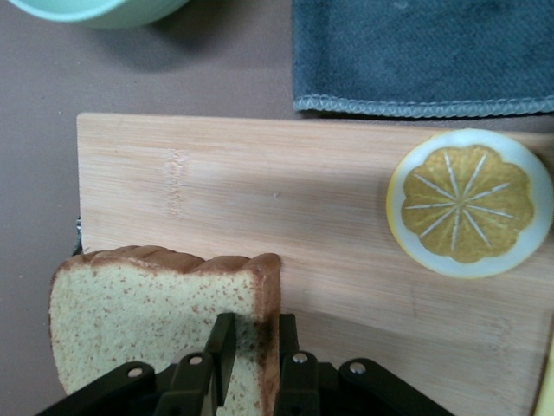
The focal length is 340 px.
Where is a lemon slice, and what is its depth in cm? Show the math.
Location: (470, 195)
Endpoints: (470, 129), (470, 277)
Size in pixels = 277 − 129 = 148 px
True size ≈ 5.8 cm
Distance from the camera = focal length × true size / size in pixels = 340 × 5.8 / 148 = 13.3 cm
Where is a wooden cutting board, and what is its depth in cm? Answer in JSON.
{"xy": [201, 186], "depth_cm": 17.2}
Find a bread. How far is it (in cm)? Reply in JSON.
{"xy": [127, 303], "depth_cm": 17.7}
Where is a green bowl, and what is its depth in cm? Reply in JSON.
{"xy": [91, 13], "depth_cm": 12.7}
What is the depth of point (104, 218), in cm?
19.7
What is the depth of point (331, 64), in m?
0.147
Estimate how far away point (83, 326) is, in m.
0.191
